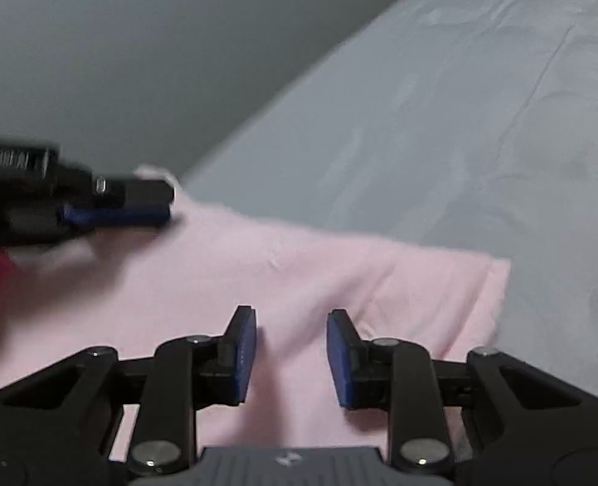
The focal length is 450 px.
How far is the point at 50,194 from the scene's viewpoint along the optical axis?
0.182 m

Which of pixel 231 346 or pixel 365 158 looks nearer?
pixel 231 346

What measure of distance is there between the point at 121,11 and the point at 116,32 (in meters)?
0.060

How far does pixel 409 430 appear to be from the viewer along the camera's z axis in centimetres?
6.4

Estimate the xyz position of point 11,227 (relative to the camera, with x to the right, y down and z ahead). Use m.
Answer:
(-0.140, -0.005, 0.190)

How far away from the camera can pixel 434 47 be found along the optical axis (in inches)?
18.65

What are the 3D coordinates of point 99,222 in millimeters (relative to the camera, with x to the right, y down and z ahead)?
(-99, -9, 210)

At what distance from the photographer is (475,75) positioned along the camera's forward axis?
404 mm

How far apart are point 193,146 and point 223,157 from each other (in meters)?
0.886

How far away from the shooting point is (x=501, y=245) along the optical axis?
271 mm

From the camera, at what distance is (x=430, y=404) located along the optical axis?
7.2cm

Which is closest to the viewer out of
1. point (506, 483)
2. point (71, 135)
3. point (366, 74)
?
point (506, 483)

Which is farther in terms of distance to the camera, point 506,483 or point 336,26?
point 336,26

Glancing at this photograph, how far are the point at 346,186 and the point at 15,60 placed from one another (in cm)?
105.9

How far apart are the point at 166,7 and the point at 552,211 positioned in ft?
3.943

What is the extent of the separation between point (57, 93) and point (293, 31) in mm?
770

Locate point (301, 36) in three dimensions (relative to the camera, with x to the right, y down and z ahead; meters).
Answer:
(0.010, -0.680, 1.395)

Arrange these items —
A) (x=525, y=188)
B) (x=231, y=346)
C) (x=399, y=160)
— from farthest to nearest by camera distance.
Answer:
(x=399, y=160), (x=525, y=188), (x=231, y=346)

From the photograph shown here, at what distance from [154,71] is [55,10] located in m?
0.342

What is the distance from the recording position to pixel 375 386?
0.307ft

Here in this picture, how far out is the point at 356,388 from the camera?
0.307ft

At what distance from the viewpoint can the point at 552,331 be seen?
8.64 inches
